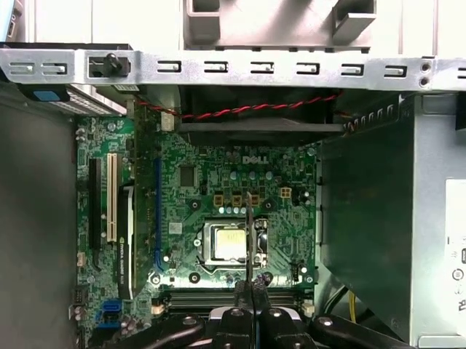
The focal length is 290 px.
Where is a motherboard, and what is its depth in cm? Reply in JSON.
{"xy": [165, 203], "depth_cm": 29.4}
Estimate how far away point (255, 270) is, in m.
0.297
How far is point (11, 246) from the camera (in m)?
0.207
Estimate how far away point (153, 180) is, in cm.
26.7
